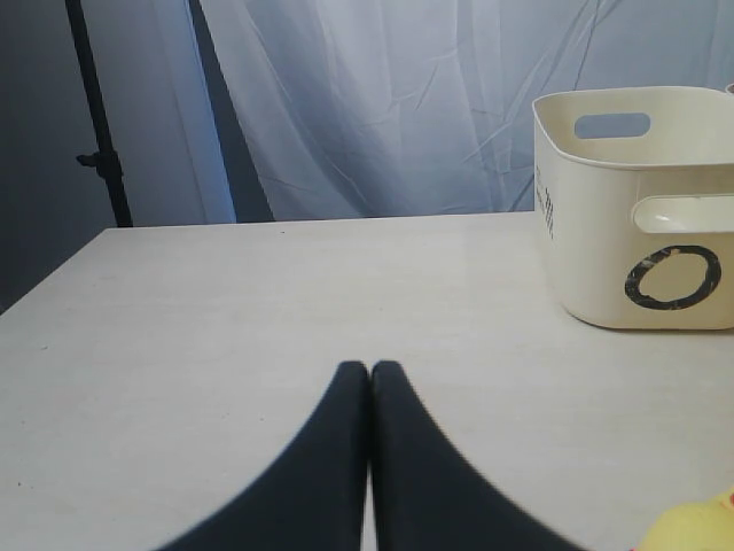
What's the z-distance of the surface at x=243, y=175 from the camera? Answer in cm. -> About 101.9 centimetres
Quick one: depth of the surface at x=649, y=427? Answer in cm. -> About 36.6 centimetres
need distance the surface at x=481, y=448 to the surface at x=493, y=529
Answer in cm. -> About 32.0 centimetres
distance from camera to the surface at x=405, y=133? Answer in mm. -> About 821 millimetres
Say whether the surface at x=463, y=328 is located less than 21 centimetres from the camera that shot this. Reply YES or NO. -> NO
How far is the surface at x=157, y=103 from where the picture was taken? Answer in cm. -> About 99.3 centimetres
